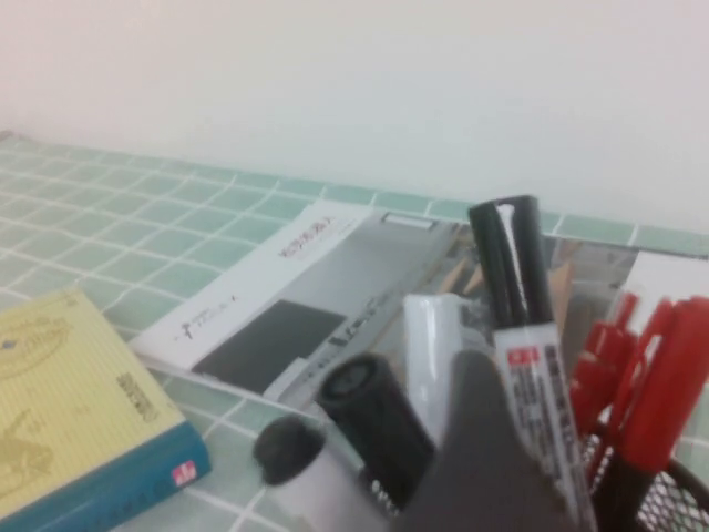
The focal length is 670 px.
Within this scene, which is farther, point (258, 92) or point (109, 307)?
point (258, 92)

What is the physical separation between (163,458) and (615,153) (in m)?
0.332

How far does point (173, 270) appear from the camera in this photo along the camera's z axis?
0.460 meters

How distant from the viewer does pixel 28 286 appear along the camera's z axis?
0.465 meters

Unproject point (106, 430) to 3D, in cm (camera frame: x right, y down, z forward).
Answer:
(-10.8, 7.2, 30.7)

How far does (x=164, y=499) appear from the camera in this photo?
0.297m

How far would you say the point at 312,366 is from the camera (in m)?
0.353

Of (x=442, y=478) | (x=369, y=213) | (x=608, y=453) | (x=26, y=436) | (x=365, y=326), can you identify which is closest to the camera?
(x=442, y=478)

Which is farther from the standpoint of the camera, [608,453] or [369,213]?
[369,213]

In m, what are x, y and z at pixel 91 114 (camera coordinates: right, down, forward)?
(-0.255, -0.160, 0.677)

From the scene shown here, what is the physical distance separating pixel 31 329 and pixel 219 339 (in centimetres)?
10.9

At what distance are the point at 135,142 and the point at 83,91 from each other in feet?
0.236

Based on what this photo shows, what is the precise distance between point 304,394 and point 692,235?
28.6 centimetres

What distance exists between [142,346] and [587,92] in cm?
31.4

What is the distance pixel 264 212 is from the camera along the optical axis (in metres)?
0.526

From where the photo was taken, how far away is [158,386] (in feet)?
1.096

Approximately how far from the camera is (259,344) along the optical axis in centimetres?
37.5

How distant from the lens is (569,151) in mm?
451

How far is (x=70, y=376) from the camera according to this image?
345 millimetres

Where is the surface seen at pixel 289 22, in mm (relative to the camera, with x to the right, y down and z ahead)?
(-42, -188, 504)

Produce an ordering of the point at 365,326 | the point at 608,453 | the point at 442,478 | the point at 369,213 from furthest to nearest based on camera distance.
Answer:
the point at 369,213
the point at 365,326
the point at 608,453
the point at 442,478

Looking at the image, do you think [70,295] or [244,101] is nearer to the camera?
[70,295]

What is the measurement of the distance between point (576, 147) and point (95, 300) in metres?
0.331
